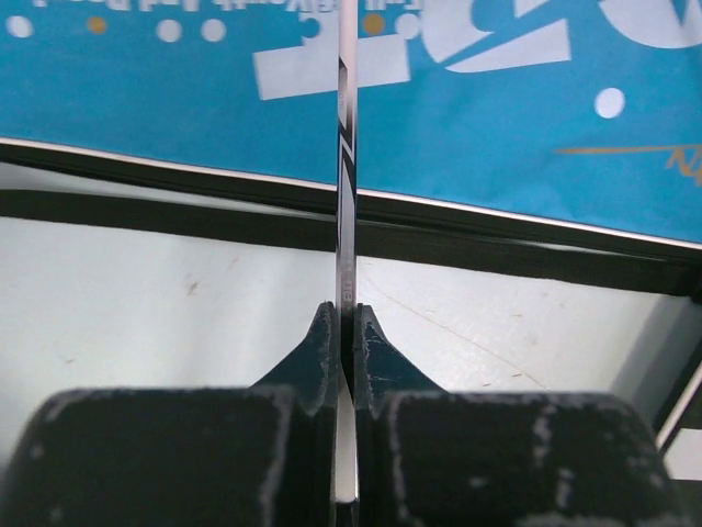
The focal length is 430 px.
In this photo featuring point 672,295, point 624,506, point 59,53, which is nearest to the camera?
point 624,506

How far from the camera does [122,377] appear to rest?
0.27m

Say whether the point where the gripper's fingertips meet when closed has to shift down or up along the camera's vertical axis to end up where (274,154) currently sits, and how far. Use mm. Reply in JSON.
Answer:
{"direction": "up", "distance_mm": 78}

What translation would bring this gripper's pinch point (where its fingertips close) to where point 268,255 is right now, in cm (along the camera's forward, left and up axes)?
(10.6, 4.9, 2.3)

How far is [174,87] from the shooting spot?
232mm

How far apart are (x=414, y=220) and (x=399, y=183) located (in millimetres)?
22

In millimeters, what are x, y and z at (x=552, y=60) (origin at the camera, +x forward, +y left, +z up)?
(231, -108, 110)

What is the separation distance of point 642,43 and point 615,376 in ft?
0.62

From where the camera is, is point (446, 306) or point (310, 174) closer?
point (310, 174)

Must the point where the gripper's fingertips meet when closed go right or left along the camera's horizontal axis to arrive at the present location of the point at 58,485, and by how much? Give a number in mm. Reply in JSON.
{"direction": "left", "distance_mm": 19}

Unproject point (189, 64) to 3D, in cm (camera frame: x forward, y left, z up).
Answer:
(23.1, 8.9, 10.8)

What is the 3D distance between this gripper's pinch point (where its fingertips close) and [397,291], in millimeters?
111

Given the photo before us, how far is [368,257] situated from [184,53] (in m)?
0.15

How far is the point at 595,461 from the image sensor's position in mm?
32

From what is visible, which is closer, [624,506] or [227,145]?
[624,506]

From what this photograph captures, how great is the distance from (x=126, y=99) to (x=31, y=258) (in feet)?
0.38

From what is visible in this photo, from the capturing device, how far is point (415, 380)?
86 millimetres

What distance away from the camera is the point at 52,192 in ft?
0.82

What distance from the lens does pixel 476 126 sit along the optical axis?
235 millimetres

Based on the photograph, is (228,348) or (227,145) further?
(228,348)

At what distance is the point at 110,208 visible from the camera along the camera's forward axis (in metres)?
0.25

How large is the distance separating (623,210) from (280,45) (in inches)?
8.27

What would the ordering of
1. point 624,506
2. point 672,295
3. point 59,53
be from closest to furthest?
point 624,506 < point 59,53 < point 672,295

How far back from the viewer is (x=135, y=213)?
0.829ft

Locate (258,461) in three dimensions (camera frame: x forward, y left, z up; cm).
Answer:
(3.2, 0.7, -1.5)

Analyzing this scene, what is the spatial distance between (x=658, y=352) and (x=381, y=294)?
0.17 meters

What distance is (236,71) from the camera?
9.13 inches
